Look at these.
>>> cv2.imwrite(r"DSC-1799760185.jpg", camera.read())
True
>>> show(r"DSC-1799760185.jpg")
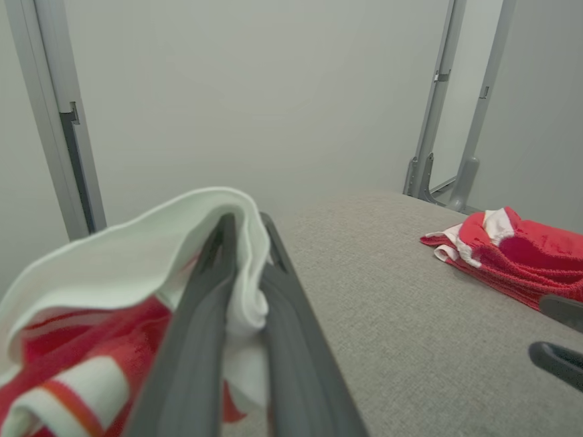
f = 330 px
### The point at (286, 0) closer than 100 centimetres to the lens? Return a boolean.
true

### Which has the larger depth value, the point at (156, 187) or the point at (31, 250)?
the point at (156, 187)

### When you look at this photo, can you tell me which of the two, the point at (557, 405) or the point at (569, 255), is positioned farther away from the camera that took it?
the point at (569, 255)

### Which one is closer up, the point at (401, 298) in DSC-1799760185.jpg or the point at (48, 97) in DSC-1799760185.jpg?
the point at (401, 298) in DSC-1799760185.jpg

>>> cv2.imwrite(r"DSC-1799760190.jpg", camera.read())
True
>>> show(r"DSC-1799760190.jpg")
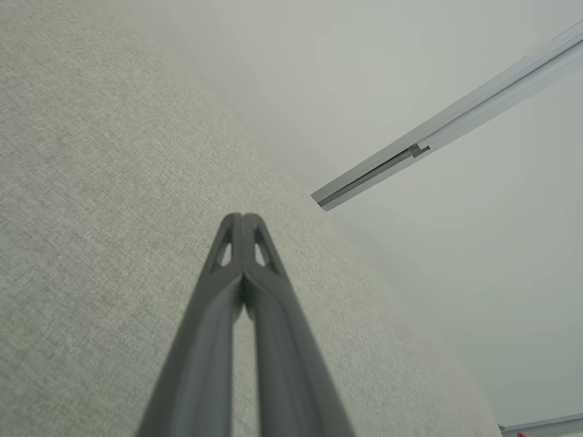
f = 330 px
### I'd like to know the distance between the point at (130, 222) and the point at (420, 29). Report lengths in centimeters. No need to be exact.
61 centimetres

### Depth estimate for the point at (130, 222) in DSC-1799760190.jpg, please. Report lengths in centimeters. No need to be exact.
19 centimetres

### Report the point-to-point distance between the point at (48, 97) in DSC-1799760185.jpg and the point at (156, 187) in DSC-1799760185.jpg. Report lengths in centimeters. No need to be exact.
23 centimetres

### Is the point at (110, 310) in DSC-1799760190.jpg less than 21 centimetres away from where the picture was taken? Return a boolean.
true

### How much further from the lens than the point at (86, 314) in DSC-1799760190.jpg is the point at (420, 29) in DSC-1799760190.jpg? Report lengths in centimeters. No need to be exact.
43 centimetres

